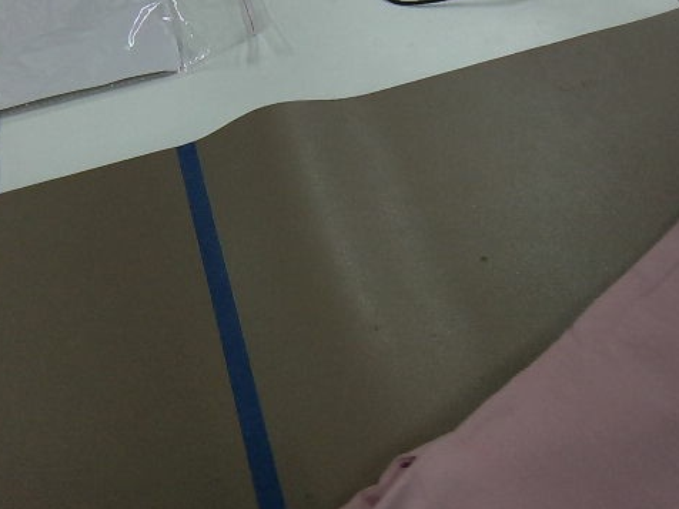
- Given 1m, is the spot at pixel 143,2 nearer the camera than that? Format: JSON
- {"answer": true}
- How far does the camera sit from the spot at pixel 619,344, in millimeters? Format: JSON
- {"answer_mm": 281}
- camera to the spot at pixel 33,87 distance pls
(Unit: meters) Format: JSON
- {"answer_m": 0.527}
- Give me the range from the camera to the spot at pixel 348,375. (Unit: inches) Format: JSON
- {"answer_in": 11.3}
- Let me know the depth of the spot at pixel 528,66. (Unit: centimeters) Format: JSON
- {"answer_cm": 36.5}
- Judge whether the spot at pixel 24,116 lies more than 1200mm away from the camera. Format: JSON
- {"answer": false}
